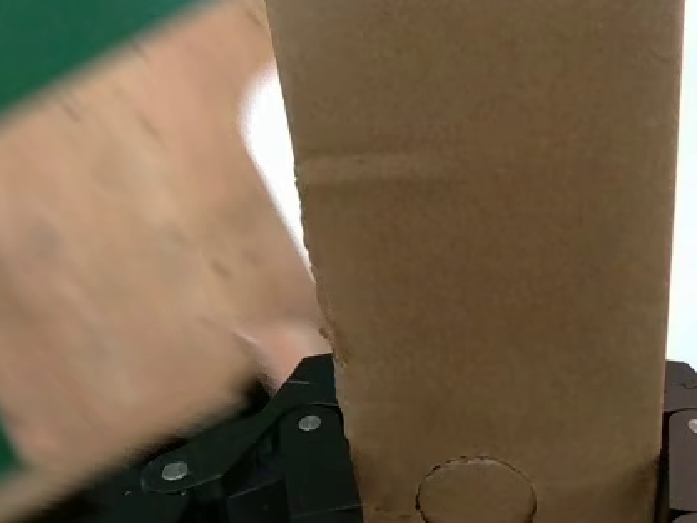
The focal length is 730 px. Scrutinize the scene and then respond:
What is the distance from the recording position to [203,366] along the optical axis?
1.774ft

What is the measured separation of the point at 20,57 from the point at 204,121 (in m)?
0.135

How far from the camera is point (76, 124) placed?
21.36 inches

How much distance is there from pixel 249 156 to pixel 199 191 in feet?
0.143

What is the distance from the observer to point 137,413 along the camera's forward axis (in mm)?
547

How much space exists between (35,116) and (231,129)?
0.138 m

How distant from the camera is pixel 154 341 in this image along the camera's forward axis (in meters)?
0.544

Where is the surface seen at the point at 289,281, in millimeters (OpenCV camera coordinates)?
(-40, 15, 531)

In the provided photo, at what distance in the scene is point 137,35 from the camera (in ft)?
1.757

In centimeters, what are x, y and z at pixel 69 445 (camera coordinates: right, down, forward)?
(-20.5, 13.7, 55.5)

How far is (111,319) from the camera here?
0.547 metres

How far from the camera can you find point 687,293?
19.82 inches

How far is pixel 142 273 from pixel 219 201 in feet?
0.251

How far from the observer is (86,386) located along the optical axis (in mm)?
551
